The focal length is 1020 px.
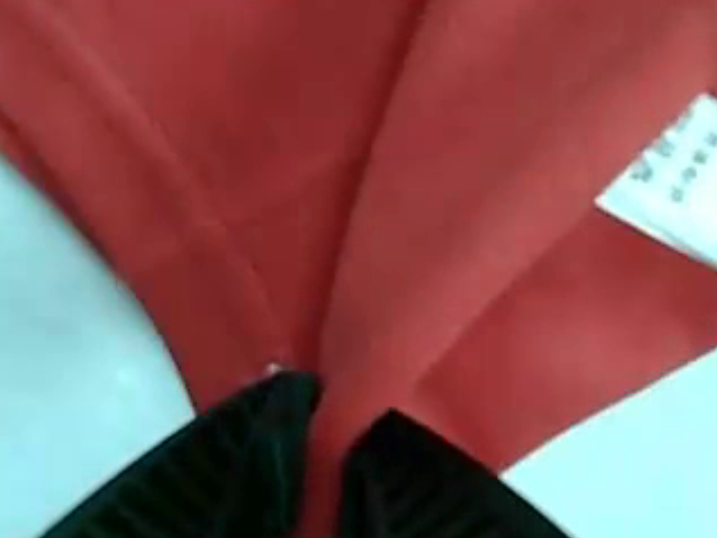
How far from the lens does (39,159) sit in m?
0.164

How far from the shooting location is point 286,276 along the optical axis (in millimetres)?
167

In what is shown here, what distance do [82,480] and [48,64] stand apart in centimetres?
7.8

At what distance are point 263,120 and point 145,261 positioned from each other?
3.1 centimetres

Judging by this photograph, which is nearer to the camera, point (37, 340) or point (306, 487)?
point (306, 487)

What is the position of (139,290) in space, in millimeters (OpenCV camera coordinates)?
(-37, 4, 172)

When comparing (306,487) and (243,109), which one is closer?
(306,487)

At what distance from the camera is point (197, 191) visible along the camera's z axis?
16.4 cm

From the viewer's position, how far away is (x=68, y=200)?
167mm

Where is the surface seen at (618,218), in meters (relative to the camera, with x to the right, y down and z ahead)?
(0.043, -0.008, 0.170)

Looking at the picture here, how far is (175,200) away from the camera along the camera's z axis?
0.540 ft

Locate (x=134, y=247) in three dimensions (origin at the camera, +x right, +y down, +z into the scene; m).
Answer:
(-0.037, -0.004, 0.169)

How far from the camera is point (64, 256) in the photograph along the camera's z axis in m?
0.172

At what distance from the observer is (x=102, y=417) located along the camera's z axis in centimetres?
18.6

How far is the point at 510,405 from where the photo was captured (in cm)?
17.7

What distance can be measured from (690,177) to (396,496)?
84 millimetres

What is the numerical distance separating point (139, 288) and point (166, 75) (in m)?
0.036

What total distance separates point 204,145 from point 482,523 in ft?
0.267

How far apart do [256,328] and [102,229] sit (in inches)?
1.18

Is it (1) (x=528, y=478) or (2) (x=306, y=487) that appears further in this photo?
(1) (x=528, y=478)

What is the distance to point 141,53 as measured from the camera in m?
0.160
